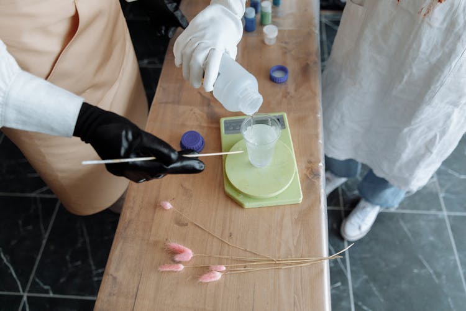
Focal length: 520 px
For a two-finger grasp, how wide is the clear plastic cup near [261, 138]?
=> ~6.5 centimeters
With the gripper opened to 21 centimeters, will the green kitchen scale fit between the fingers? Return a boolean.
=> True
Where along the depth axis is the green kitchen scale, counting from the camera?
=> ~93.3 centimeters
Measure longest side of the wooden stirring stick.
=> ~26.3 centimeters
